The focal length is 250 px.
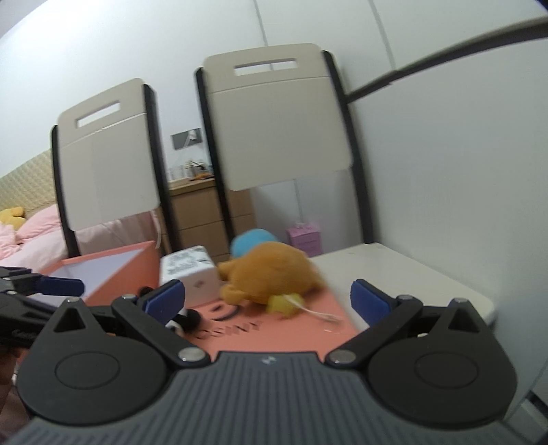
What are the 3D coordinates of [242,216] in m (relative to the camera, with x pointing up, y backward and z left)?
(0.019, -1.014, 0.096)

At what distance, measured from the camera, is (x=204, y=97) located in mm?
499

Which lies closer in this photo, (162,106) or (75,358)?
(75,358)

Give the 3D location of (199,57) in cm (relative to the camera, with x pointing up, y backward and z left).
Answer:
(95.0, -122.8, 38.9)

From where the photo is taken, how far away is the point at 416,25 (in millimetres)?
250

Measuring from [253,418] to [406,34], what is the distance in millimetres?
474

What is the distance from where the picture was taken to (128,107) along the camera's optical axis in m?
0.496

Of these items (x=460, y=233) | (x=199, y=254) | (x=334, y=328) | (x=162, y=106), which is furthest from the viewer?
(x=162, y=106)

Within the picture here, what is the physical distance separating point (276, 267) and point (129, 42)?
66.37 inches

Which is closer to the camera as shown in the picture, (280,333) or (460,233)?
(280,333)

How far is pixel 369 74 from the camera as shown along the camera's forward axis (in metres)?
0.434

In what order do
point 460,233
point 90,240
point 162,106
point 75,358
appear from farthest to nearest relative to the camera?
point 162,106 > point 90,240 > point 460,233 > point 75,358

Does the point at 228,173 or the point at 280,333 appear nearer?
the point at 280,333

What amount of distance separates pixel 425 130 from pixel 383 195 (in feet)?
0.670

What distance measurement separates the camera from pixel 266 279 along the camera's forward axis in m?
0.296

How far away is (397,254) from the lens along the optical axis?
0.461 m

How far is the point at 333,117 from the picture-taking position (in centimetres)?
53.1

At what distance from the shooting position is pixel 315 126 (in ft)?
1.737

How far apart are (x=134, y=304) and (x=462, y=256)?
402 millimetres

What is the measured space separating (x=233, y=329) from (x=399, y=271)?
297mm

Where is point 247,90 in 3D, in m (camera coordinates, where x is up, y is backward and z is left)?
(0.286, -0.507, 0.042)

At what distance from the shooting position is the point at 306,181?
124.2 cm

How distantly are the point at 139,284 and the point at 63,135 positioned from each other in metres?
0.473
